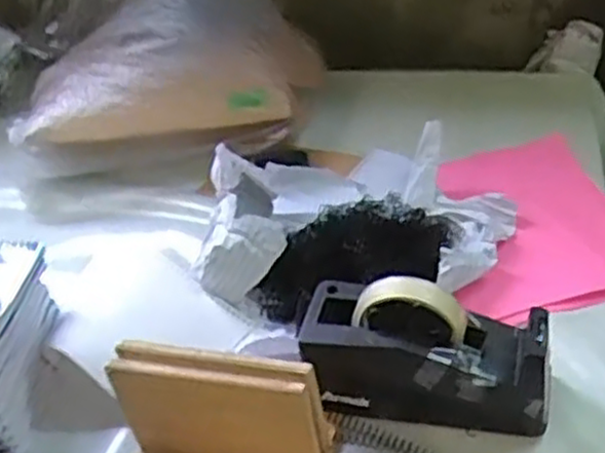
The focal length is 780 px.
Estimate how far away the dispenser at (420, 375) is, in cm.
64.6
